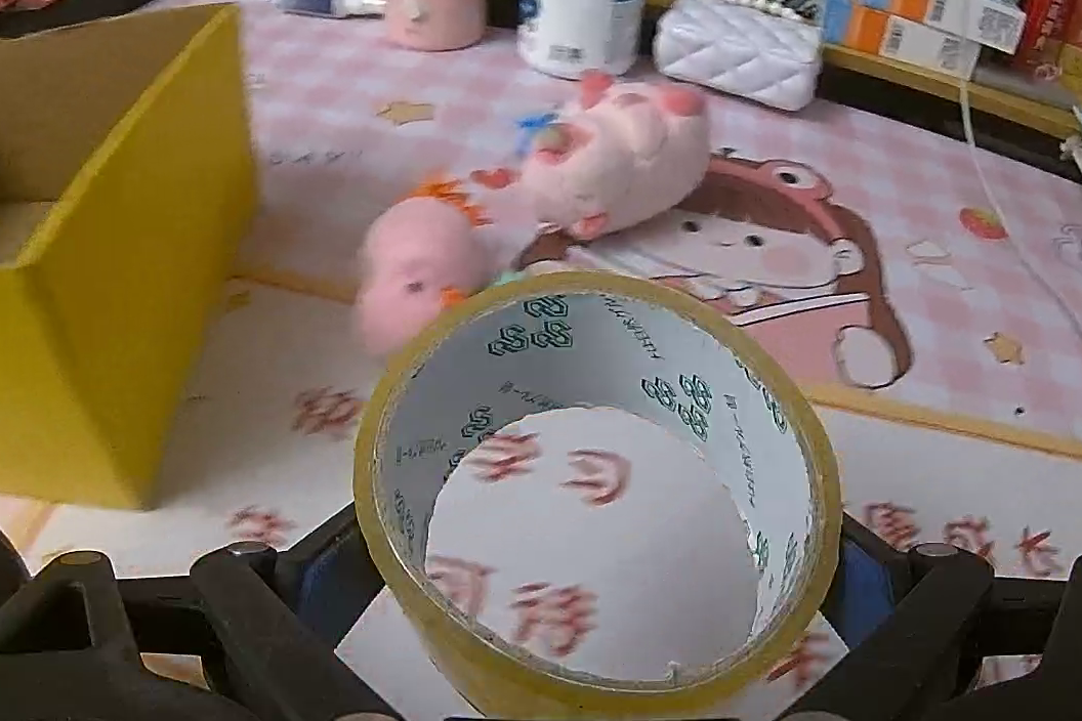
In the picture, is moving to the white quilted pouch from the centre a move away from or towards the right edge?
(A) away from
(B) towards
B
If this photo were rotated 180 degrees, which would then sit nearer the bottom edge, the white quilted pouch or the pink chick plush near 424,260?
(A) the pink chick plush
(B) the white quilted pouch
B
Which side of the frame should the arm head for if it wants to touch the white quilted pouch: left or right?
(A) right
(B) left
A
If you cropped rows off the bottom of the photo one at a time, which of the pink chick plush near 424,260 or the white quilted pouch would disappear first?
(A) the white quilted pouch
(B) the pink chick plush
B
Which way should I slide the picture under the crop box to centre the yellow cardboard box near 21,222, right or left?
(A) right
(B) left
A
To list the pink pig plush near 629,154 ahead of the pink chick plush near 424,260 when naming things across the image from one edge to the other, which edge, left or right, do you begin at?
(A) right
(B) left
A
